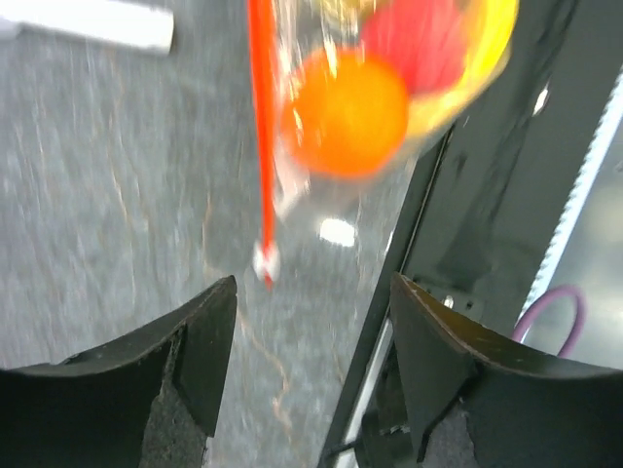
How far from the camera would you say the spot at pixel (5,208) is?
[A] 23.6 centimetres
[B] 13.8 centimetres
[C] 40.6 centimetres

[C]

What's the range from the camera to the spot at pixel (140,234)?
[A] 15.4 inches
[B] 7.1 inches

[A]

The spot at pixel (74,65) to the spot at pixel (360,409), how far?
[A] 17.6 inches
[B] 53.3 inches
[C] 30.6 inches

[A]

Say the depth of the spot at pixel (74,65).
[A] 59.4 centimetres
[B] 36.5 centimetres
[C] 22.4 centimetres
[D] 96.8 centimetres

[B]

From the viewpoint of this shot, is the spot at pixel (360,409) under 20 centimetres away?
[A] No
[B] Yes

[A]

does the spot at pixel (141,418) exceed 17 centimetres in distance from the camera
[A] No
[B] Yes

[A]

